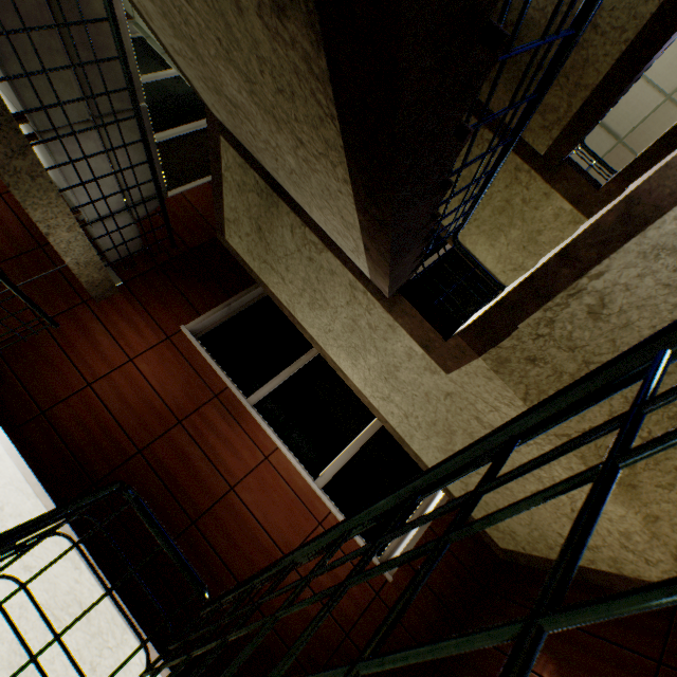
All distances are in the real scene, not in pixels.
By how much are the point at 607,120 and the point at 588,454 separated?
9043 mm

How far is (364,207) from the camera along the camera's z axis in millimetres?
1424

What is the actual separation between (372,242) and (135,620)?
4169mm

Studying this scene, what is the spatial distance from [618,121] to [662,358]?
10.4 metres

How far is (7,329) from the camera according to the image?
156 inches

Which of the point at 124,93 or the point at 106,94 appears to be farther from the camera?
the point at 124,93

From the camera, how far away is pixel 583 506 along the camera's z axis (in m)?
0.47

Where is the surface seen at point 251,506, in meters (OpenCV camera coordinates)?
(-1.01, 1.94, 3.92)

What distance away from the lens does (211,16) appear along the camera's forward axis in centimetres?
119

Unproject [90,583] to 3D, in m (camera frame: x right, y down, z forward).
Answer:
(-2.24, 2.21, 3.05)

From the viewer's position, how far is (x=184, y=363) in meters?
4.34

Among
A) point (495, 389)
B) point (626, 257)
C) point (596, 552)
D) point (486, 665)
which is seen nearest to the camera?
point (626, 257)

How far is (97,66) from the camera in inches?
106

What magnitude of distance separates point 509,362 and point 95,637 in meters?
3.82

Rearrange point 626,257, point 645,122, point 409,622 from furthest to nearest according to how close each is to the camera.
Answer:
point 645,122 > point 409,622 > point 626,257

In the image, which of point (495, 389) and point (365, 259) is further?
point (495, 389)

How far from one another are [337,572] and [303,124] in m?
4.36

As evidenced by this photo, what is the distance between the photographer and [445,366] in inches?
119

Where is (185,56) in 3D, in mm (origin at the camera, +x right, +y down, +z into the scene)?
(-988, -1822, 2188)

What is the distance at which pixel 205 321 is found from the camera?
4.65m

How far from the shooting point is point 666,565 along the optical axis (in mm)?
2486

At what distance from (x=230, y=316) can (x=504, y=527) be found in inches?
173

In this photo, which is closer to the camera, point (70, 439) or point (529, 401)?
point (529, 401)
